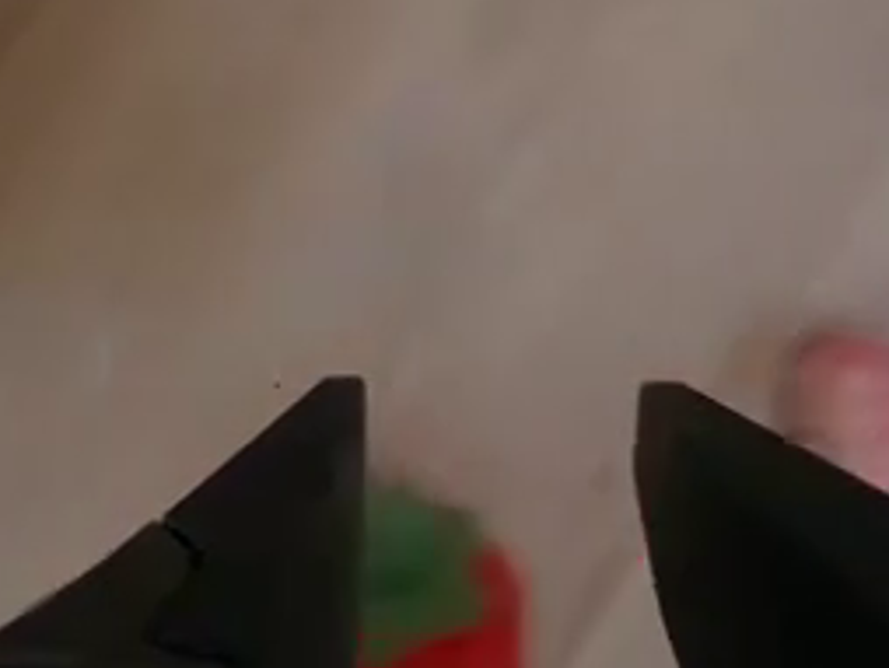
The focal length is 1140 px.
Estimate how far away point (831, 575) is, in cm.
6.9
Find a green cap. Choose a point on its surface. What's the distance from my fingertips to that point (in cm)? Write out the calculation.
Where the fingertips would meet: pixel (505, 443), depth ≈ 11.0 cm
Green cap: pixel (411, 561), depth ≈ 16.4 cm
Forward = object depth - fingertip depth = 16.4 - 11.0 = 5.4 cm
Right of the fingertips ≈ -0.9 cm
Down from the fingertips ≈ 2.7 cm
Total distance = √(forward² + right² + down²) = √(5.4² + (-0.9)² + 2.7²) = 6.1 cm
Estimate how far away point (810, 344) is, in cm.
20.3
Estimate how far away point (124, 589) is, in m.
0.065
